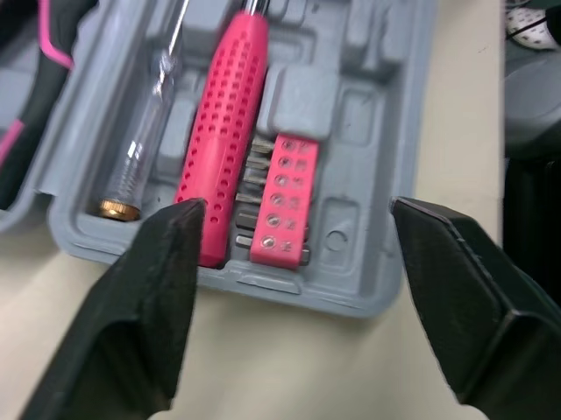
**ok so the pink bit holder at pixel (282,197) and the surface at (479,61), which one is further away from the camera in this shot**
the surface at (479,61)

